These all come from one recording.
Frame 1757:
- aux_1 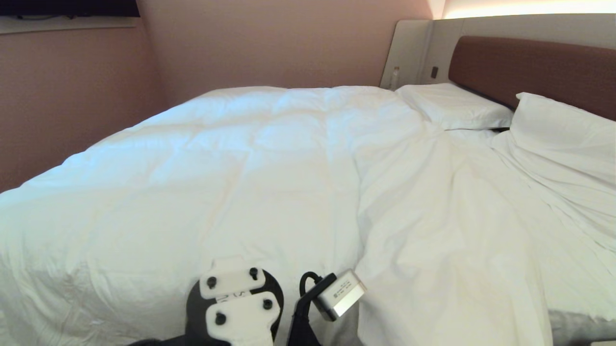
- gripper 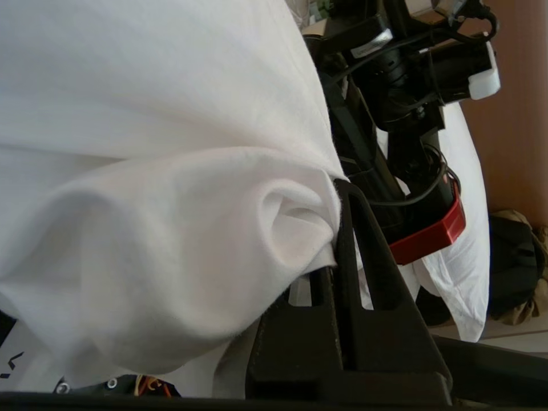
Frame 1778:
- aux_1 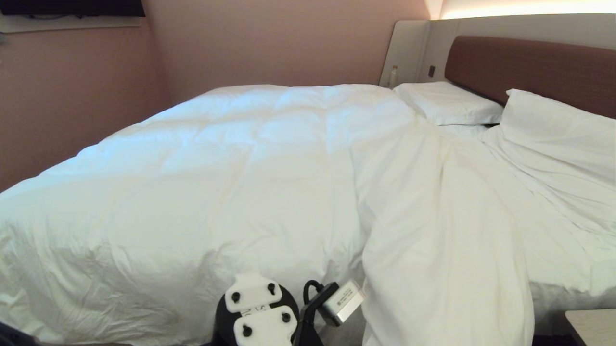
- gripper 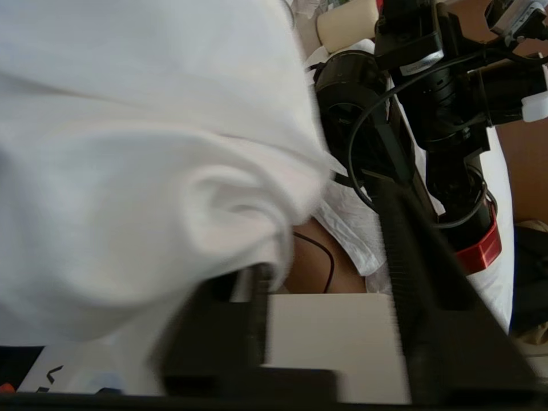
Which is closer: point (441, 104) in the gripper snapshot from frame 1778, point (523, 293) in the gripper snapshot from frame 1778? point (441, 104) in the gripper snapshot from frame 1778
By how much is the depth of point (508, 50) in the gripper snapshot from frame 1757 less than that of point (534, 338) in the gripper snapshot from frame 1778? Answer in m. 0.24
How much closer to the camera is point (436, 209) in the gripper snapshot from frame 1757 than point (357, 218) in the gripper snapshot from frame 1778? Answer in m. 0.31
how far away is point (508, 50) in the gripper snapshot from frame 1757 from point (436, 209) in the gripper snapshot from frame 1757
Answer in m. 1.03
